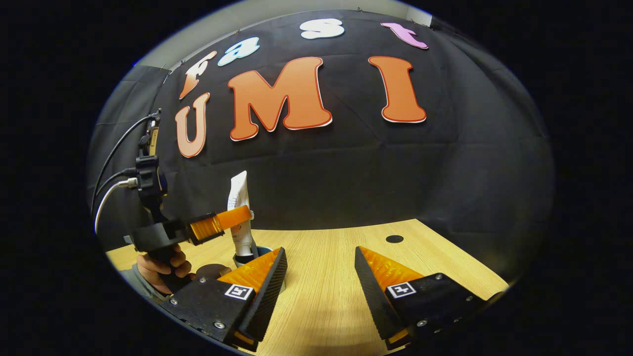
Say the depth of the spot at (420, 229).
~17.0 in
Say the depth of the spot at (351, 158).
~18.8 in
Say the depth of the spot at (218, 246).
~18.1 in
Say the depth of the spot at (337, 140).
~18.2 in
